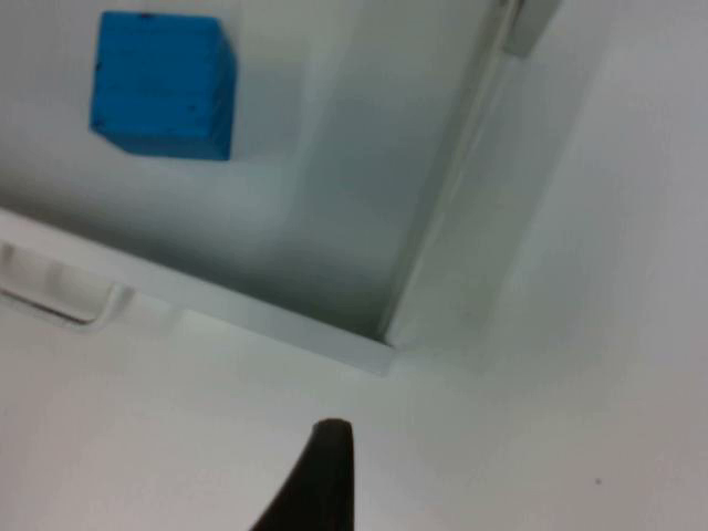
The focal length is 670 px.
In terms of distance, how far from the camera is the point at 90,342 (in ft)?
0.85

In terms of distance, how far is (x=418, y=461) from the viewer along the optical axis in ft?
0.85

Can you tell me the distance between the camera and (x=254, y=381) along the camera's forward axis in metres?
0.26

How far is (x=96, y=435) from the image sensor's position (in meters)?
0.26

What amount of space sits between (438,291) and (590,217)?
2.58 inches

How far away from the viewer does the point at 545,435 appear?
26.1 cm

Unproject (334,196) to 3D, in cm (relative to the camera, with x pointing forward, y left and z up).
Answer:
(25.7, 0.7, 3.4)

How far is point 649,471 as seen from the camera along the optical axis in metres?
0.26

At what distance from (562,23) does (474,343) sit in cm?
13.0

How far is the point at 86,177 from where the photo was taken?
10.09 inches

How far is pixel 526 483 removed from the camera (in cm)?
26.0

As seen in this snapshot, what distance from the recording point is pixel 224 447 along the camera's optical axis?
25.8cm

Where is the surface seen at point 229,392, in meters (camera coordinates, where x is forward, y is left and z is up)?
(0.259, 0.047, -0.041)

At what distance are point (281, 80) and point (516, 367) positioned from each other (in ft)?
0.47

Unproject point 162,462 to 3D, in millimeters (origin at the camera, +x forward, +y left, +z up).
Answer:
(257, 72, -68)

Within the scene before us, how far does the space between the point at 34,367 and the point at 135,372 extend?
0.04 metres

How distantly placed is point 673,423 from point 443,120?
0.479 ft

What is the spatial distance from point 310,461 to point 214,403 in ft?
0.56
